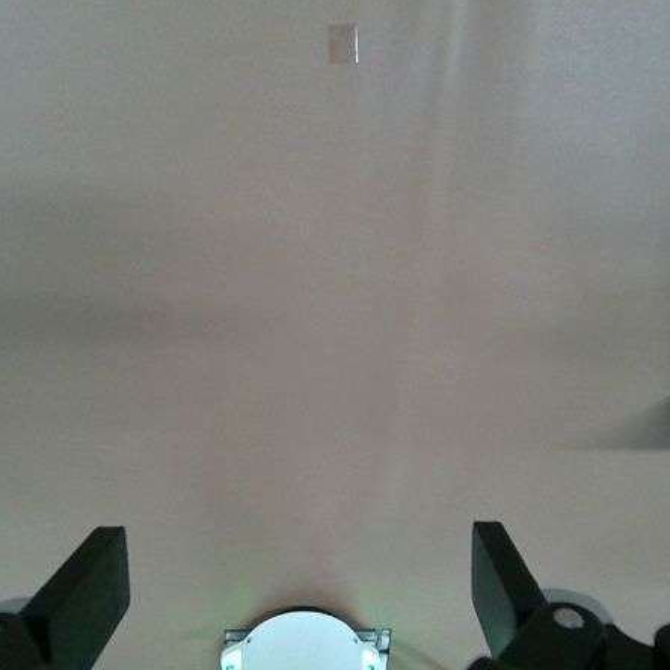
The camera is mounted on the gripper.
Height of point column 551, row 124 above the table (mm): 0
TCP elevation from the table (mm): 388
